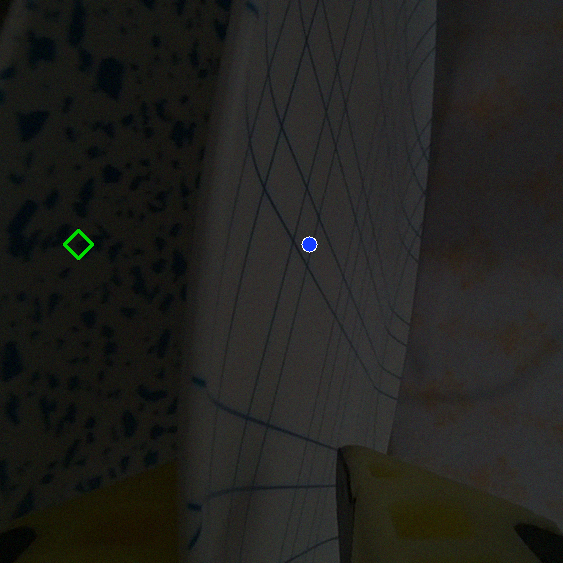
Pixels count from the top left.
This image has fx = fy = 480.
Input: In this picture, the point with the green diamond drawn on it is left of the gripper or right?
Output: left
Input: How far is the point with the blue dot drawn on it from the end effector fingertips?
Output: 4.9 centimetres from the fingertips.
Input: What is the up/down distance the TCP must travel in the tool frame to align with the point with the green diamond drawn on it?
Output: That's 4.1 centimetres up, gripper frame.
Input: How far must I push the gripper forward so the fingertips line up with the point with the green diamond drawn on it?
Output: 1.6 centimetres ahead.
